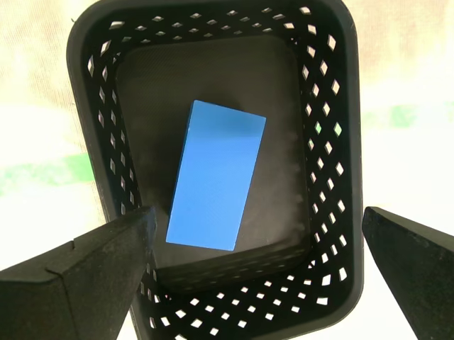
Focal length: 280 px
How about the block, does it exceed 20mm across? yes
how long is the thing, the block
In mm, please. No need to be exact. 79mm
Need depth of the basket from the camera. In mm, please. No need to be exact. 168mm
